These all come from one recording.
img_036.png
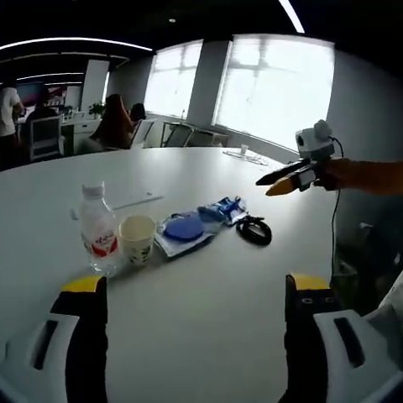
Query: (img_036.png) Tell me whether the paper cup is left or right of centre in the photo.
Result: Left
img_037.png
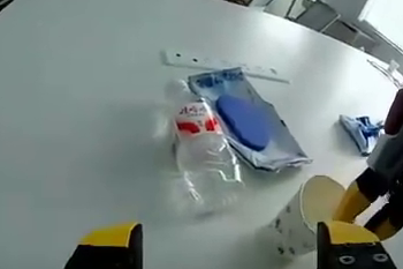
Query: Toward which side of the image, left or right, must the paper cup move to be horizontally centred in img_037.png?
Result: Left
